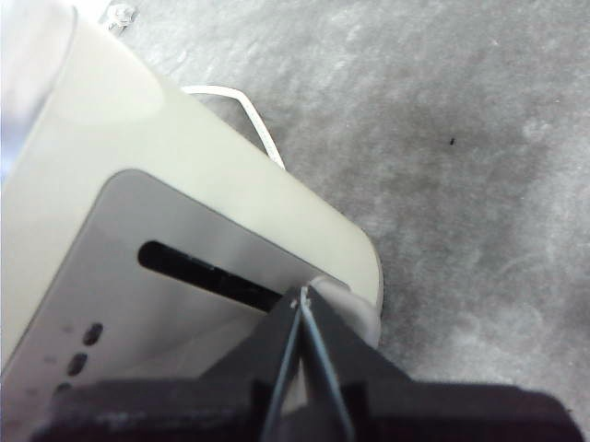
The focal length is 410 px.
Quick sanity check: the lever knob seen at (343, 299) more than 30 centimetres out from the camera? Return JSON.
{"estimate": false}
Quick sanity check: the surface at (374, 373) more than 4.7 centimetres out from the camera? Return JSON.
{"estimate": true}
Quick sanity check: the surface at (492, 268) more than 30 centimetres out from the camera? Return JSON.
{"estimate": false}
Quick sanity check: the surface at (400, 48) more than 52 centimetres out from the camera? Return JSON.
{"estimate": false}
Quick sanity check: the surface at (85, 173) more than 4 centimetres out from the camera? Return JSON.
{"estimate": true}
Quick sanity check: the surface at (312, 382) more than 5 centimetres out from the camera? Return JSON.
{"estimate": true}
